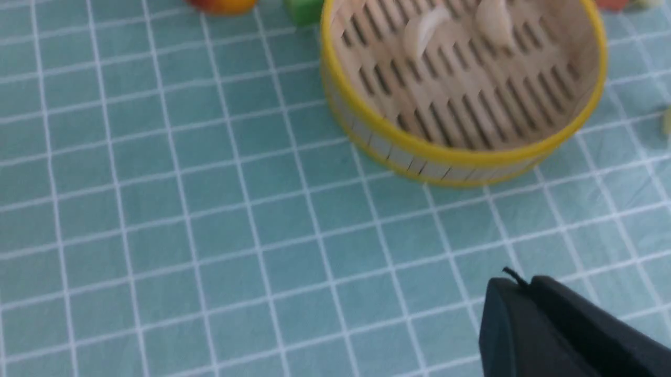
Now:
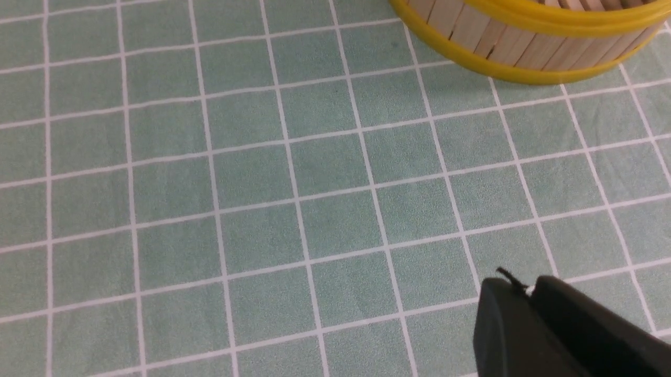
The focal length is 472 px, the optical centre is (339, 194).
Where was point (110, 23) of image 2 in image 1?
[107, 155]
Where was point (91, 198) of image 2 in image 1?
[101, 311]
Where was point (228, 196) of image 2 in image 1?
[212, 302]
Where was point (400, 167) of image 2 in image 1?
[352, 267]
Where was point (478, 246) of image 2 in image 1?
[416, 332]
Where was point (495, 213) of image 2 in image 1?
[430, 303]
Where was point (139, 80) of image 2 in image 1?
[134, 205]
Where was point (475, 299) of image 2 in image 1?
out of view
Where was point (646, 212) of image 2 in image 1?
hidden
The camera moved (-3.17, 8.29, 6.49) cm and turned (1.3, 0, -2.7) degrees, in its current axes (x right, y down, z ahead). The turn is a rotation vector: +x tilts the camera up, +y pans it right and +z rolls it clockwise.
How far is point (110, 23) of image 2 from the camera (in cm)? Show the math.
In image 1: (107, 155)
Lens distortion: small
Without the rotation = (107, 155) rotated by (-1.3, 0, 2.7) degrees = (109, 155)
Shift in y = 155 − 23 = 132 px
Pixels from centre = 155 − 194 = -39 px
Depth = (focal length × move down − pixels from centre × move ahead) ÷ shift = (472 × 8.29 − (-39) × 6.49) ÷ 132 = (3912.88 − (-253.11)) ÷ 132 = 4165.99 ÷ 132 = 31.6 cm
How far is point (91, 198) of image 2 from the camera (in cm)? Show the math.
In image 1: (101, 311)
Lens distortion: small
Without the rotation = (101, 311) rotated by (-1.3, 0, 2.7) degrees = (94, 311)
Shift in y = 311 − 198 = 113 px
Pixels from centre = 311 − 194 = 117 px
Depth = (focal length × move down − pixels from centre × move ahead) ÷ shift = (472 × 8.29 − 117 × 6.49) ÷ 113 = (3912.88 − 759.33) ÷ 113 = 3153.55 ÷ 113 = 27.9 cm
